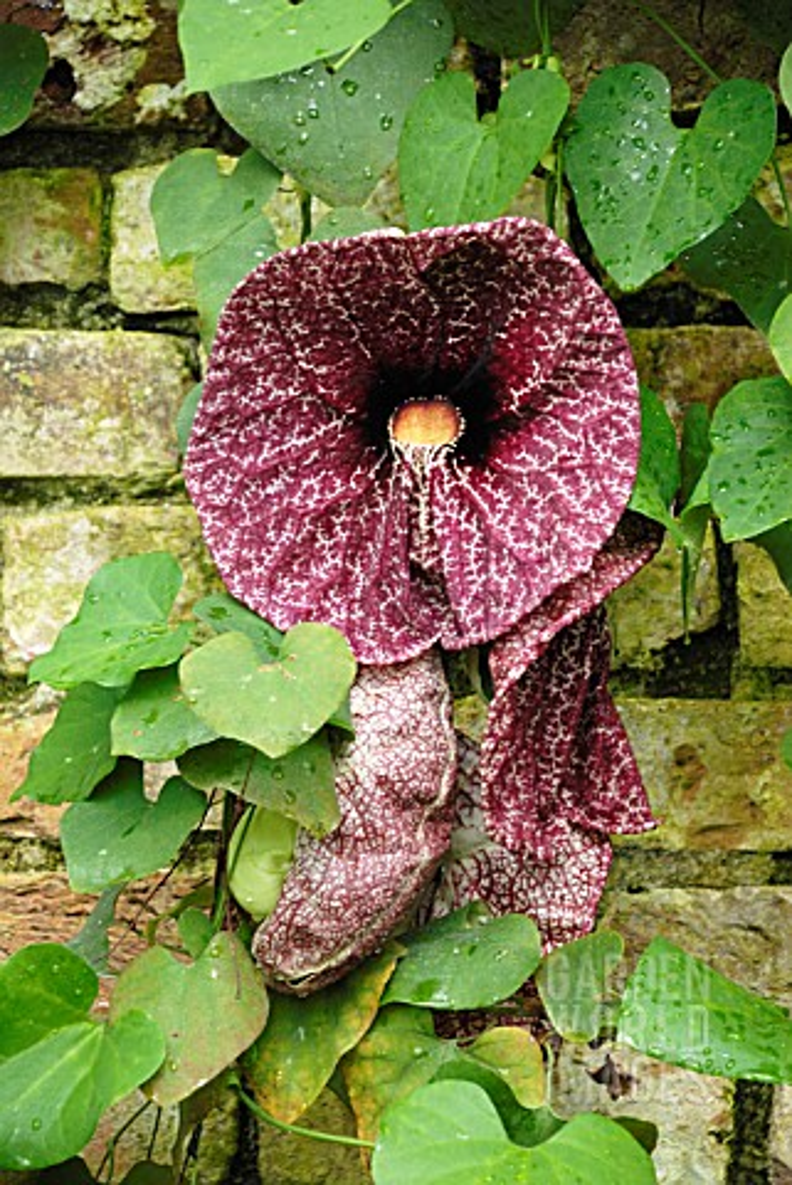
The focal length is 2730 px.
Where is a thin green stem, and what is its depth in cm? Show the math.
Location: (297, 1129)
Edges: (235, 1087), (373, 1146)
Size in the image = √((373 − 235)² + (1146 − 1087)²) = 150 px
True size ≈ 5.9 cm
Distance from the camera = focal length × true size / size in the image = 2730 × 5.9 / 150 = 107.4 cm
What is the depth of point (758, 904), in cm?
124.7
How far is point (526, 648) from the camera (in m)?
1.059
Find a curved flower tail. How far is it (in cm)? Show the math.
Location: (371, 830)
Edges: (302, 993), (437, 655)
Size in the image = √((437 − 302)² + (993 − 655)²) = 364 px
True size ≈ 14.1 cm
Distance from the camera = focal length × true size / size in the image = 2730 × 14.1 / 364 = 105.8 cm
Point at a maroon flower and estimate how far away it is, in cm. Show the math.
Location: (413, 435)
Edges: (215, 559), (610, 312)
Size in the image = √((610 − 215)² + (559 − 312)²) = 466 px
True size ≈ 18.3 cm
Distance from the camera = focal length × true size / size in the image = 2730 × 18.3 / 466 = 107.2 cm
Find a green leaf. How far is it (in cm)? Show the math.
Location: (662, 166)
Edges: (588, 233), (756, 82)
Size in the image = √((756 − 588)² + (233 − 82)²) = 226 px
True size ≈ 8.9 cm
Distance from the camera = focal length × true size / size in the image = 2730 × 8.9 / 226 = 107.5 cm
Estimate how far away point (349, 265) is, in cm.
104.1
